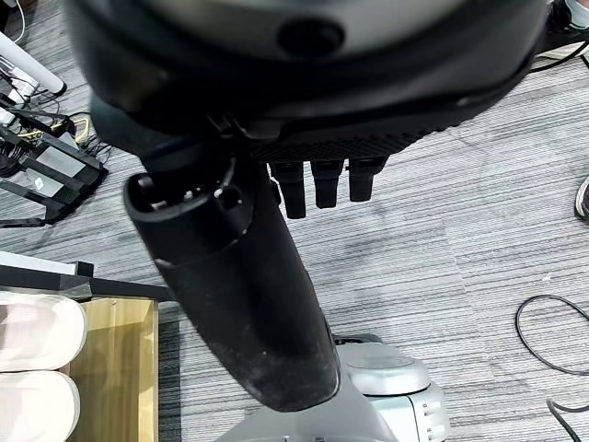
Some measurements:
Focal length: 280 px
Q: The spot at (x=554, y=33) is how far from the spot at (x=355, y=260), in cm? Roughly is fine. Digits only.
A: 71
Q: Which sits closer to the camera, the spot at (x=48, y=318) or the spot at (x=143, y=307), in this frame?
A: spot at (x=48, y=318)
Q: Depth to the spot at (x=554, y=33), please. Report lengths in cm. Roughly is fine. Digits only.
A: 64
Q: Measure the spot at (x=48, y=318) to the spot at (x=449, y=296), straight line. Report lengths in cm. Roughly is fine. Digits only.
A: 65
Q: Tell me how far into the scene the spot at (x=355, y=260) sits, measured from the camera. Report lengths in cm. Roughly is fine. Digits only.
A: 60
